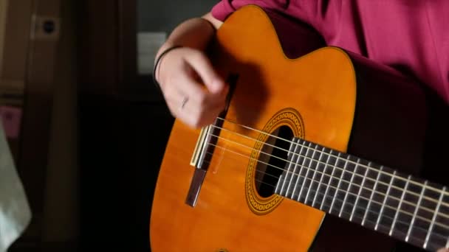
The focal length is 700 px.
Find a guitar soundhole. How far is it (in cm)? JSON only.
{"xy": [272, 161], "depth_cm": 77.2}
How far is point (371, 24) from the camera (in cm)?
80.3
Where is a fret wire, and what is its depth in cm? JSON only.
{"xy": [433, 219], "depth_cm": 62.1}
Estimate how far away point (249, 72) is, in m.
0.830
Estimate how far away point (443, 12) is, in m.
0.733
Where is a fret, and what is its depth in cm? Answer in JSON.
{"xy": [424, 216], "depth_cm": 62.7}
